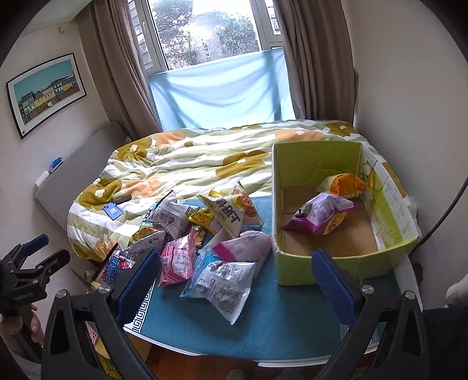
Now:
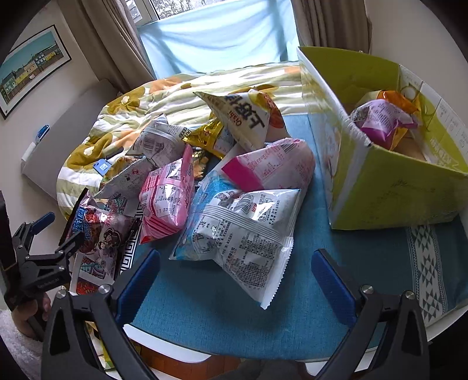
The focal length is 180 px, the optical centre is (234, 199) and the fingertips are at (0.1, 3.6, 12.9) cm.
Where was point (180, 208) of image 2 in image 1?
[188, 269]
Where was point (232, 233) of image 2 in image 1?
[216, 285]
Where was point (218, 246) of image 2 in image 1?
[208, 291]
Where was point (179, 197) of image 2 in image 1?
[187, 262]
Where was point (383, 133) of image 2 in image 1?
[314, 226]
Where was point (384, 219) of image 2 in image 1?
[308, 280]
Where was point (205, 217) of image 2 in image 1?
[202, 276]
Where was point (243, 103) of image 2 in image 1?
[227, 205]
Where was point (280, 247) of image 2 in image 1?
[242, 293]
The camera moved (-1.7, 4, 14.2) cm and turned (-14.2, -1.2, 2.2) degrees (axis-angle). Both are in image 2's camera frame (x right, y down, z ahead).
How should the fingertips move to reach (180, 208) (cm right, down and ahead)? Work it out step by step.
In image 1: (188, 269)
Lens distortion: too large to triangulate
Estimated depth ≈ 17.4 cm
Right of the camera ≈ -5.4 cm
Down from the camera ≈ 0.9 cm
From the fingertips = (right, down, depth) - fingertips = (-5.4, 0.9, 17.4) - (0.1, 3.6, 12.9) = (-5.5, -2.7, 4.5) cm
Between the fingers? no
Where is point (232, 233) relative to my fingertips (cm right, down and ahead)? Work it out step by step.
In image 1: (216, 285)
Lens distortion: small
With the camera's turn undone = (216, 285) rotated by (14.2, 1.2, -2.2) degrees = (223, 235)
Disparity in x = 223 - 232 = -9 px, too small to triangulate
Estimated depth ≈ 13.4 cm
Right of the camera = (x - centre x) * depth / focal length = (232 - 234) * 13.4 / 180 = -0.1 cm
Down from the camera = (y - centre y) * depth / focal length = (233 - 199) * 13.4 / 180 = 2.5 cm
From the fingertips = (right, down, depth) - fingertips = (-0.1, 2.5, 13.4) - (0.1, 3.6, 12.9) = (-0.2, -1.1, 0.5) cm
Between the fingers? maybe
